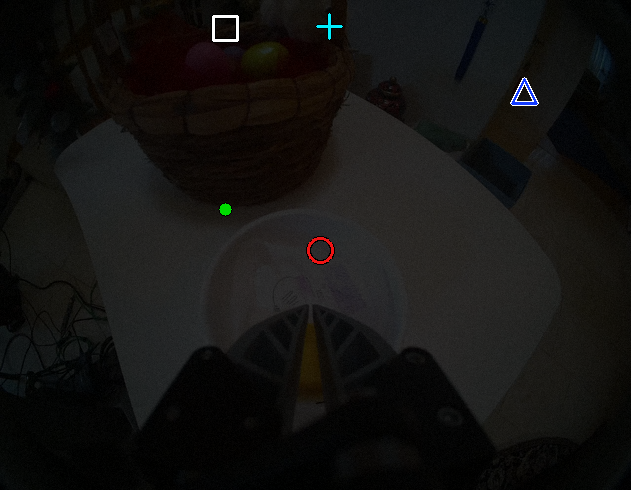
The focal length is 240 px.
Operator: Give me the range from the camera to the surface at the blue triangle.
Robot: 62 inches
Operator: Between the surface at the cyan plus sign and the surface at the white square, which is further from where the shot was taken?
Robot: The surface at the white square
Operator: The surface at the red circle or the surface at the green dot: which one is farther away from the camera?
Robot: The surface at the green dot
